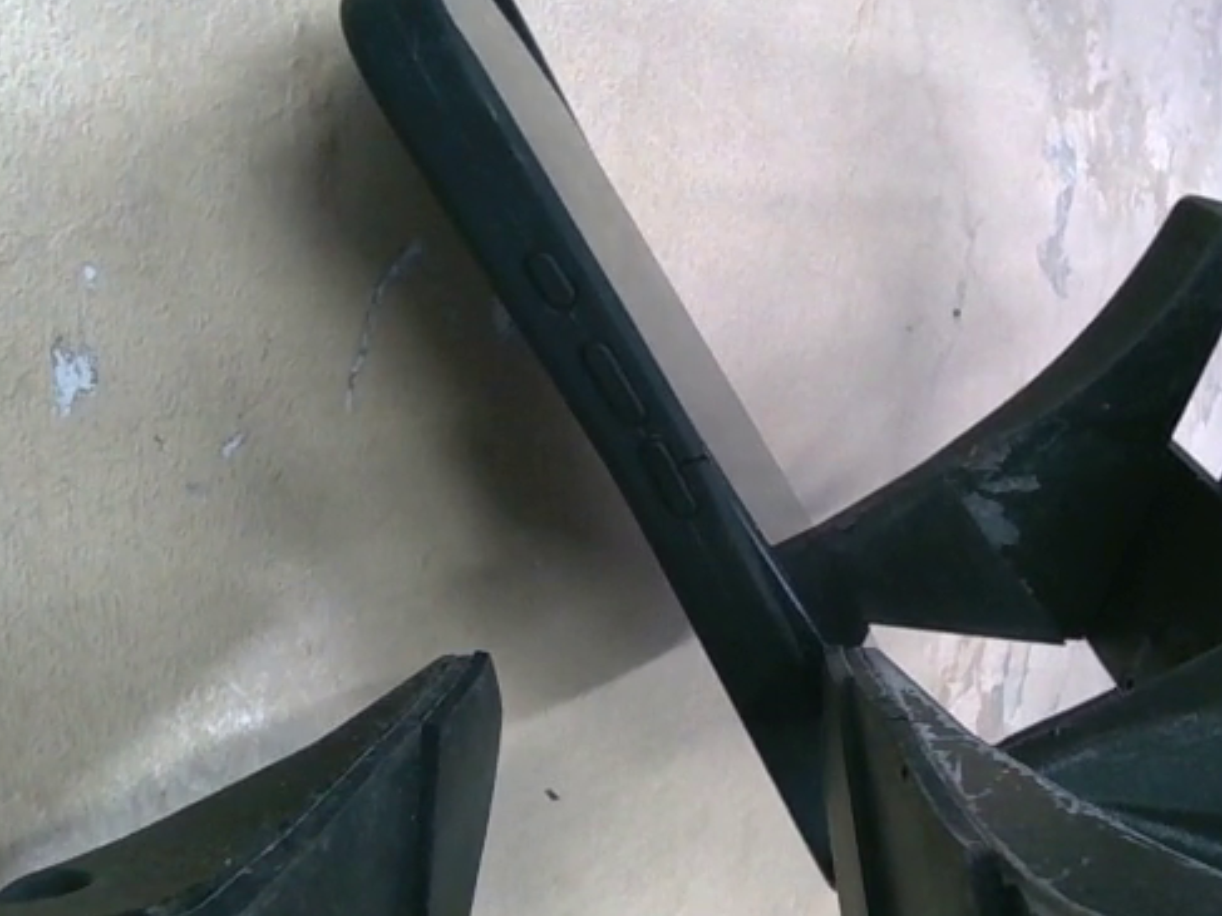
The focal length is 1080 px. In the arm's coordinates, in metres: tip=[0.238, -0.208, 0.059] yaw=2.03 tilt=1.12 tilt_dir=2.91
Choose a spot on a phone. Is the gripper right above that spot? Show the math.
Phone: at (440, 41)
Spot straight below the gripper: (425, 630)
Gap right in the picture ~ -0.027 m
Gap up in the picture ~ 0.079 m
Picture right, in the arm's axes = (cos(yaw), sin(yaw)) = (cos(2.03), sin(2.03)) = (-0.443, 0.896)
Picture up, in the arm's axes = (-sin(yaw), cos(yaw)) = (-0.896, -0.443)
Move = gap right * picture right + gap up * picture up = -0.027 * (-0.443, 0.896) + 0.079 * (-0.896, -0.443) = (-0.059, -0.059) m
Goal = tip + move = (0.238, -0.208) + (-0.059, -0.059) = (0.179, -0.267) m
Length of the move = sqrt((-0.059)**2 + (-0.059)**2) = 0.083 m
Lined up (within 0.02 m)? 0.083 >= 0.02, so no
